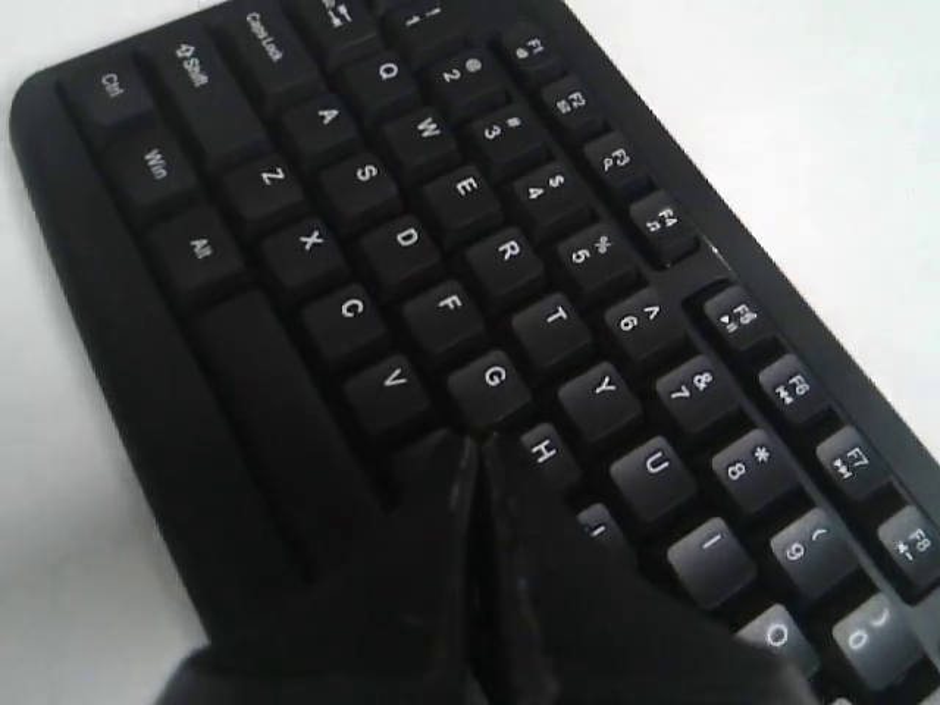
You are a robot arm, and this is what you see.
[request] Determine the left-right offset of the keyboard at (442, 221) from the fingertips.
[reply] Left: 0.007 m.
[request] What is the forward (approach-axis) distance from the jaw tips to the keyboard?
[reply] Approximately 0.061 m.
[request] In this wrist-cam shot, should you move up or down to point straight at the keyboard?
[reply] Up.
